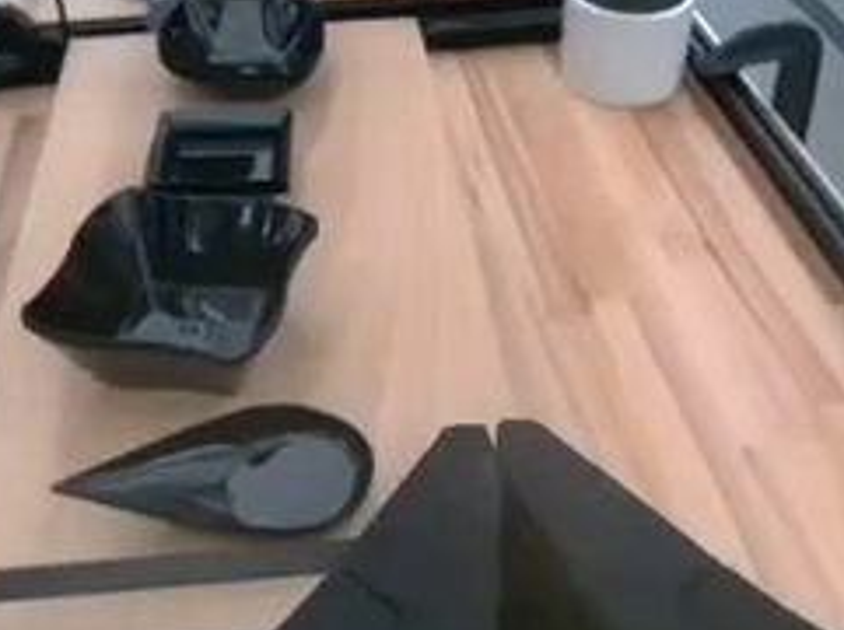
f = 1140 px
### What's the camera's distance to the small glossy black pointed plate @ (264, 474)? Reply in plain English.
Relative to the camera, the small glossy black pointed plate @ (264, 474) sits at a depth of 35.9 centimeters.

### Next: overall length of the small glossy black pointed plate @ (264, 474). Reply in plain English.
The span of the small glossy black pointed plate @ (264, 474) along its longest direction is 8.9 centimeters.

